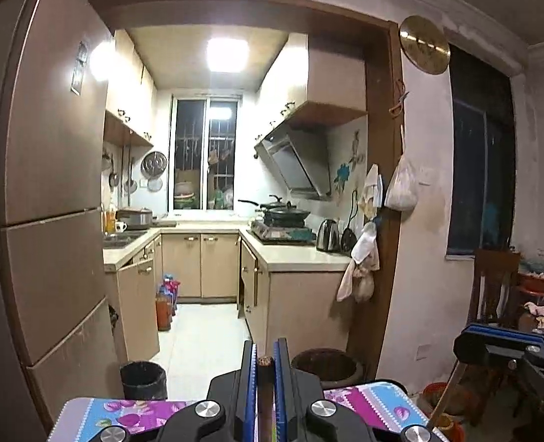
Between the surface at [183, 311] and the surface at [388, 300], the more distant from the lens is the surface at [183, 311].
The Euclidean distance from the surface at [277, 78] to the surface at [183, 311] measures 2.25 m.
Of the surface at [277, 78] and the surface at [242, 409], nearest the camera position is the surface at [242, 409].
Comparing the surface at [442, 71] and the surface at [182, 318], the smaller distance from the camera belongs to the surface at [442, 71].
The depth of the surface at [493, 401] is 1.35 m.
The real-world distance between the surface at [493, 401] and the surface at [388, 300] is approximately 1.12 m.
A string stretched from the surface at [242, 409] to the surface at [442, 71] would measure 1.86 m.
